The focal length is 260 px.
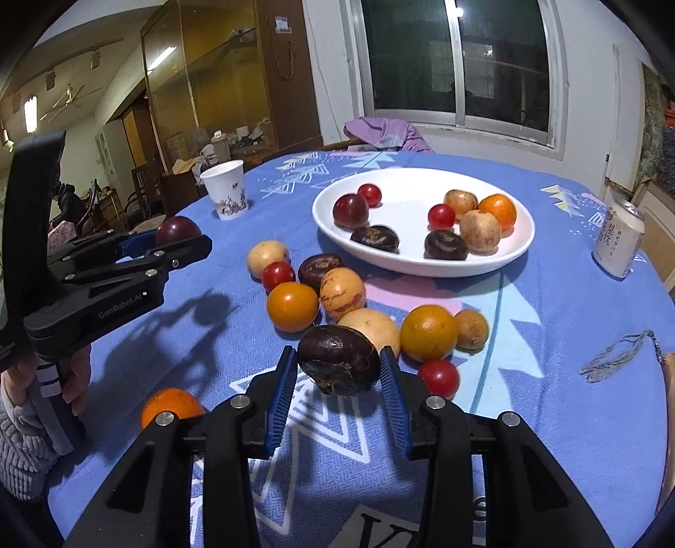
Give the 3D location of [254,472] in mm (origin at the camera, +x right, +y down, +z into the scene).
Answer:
(-49, 107, 117)

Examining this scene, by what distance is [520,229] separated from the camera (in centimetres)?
23.0

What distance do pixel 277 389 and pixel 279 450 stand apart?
0.248 feet

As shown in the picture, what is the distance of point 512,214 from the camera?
0.23 meters

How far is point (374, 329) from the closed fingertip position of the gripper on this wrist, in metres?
0.03

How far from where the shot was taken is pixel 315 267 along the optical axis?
0.22 m

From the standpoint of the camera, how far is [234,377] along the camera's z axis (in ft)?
0.56

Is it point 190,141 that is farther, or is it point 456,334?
point 190,141

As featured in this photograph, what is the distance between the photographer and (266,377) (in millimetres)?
91

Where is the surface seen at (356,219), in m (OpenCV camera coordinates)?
(0.019, -0.071, 0.265)

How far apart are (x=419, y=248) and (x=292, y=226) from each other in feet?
0.55

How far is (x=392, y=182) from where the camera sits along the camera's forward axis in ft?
1.17

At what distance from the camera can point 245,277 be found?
0.846ft

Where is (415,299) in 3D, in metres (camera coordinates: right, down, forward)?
(0.063, 0.010, 0.208)

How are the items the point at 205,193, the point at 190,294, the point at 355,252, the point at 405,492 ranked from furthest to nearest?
the point at 205,193, the point at 190,294, the point at 355,252, the point at 405,492

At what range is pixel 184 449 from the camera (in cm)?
5.8

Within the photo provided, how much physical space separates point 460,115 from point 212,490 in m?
1.55

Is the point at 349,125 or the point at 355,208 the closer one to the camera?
the point at 355,208

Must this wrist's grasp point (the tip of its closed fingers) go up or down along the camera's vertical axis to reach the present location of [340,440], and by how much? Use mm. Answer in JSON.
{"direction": "down", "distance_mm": 51}

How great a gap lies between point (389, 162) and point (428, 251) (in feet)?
1.18

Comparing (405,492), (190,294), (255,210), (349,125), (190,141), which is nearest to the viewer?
(405,492)

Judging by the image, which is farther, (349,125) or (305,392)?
(349,125)

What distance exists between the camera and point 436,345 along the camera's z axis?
0.14 meters

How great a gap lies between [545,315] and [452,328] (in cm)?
11.4

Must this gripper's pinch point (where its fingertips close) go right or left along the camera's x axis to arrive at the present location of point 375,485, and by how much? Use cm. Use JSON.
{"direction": "right", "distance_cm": 1.8}

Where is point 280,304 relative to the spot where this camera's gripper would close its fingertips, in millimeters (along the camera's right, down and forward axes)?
(-42, -25, 50)

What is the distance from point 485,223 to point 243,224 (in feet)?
1.04
